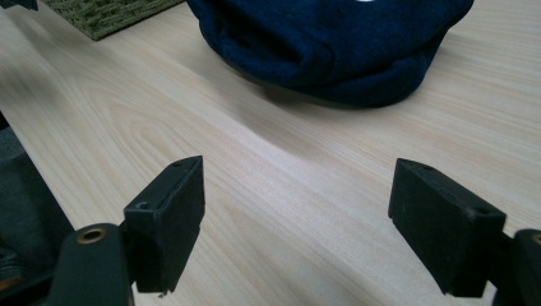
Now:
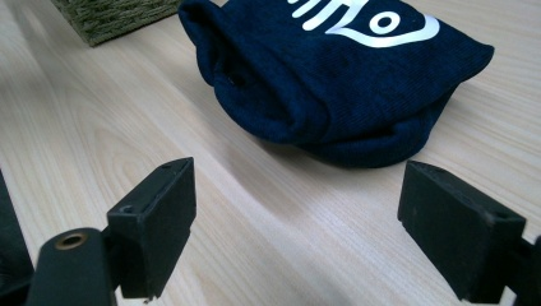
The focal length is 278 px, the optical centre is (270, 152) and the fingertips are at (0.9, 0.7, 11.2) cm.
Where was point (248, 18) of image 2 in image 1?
out of view
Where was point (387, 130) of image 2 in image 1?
[387, 66]
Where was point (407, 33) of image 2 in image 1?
out of view
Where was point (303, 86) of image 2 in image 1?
[306, 33]
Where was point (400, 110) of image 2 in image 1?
[396, 48]
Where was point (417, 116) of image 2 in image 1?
[413, 55]
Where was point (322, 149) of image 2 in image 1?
[329, 89]
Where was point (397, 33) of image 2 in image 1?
out of view
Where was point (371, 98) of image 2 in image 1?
[368, 40]
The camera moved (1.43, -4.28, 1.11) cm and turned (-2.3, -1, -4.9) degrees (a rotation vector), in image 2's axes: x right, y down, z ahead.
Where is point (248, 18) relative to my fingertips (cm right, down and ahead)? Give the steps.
Match in image 1: out of view, so can't triangulate
Depth by eye: about 24.0 cm
Right of the camera = (x - centre x) * depth / focal length = (248 - 270) * 24.0 / 278 = -1.9 cm
Down from the camera = (y - centre y) * depth / focal length = (18 - 152) * 24.0 / 278 = -11.6 cm
Offset = (right, down, depth) - fingertips = (-1.9, -11.6, 24.0) - (0.9, 0.7, 11.2) = (-2.8, -12.3, 12.8) cm
Between the fingers? no
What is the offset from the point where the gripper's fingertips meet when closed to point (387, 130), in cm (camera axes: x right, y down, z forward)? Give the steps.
Match in image 1: (387, 66)
Lens distortion: small
With the camera's turn undone = (387, 66) rotated by (2.3, 1, 4.9) degrees = (402, 64)
Shift in y = 64 - 130 = -66 px
Pixels from centre = 64 - 152 = -88 px
Depth = (focal length * move down - pixels from centre * move ahead) / shift = (278 * (-4.28) - (-88) * 1.11) / (-66) = (-1189.84 - (-97.68)) / (-66) = -1092.16 / (-66) = 16.5 cm
Right of the camera = (x - centre x) * depth / focal length = (387 - 270) * 16.5 / 278 = 6.9 cm
Down from the camera = (y - centre y) * depth / focal length = (130 - 152) * 16.5 / 278 = -1.3 cm
Offset = (right, down, depth) - fingertips = (6.9, -1.3, 16.5) - (0.9, 0.7, 11.2) = (6.0, -2.0, 5.3) cm
Between the fingers? no
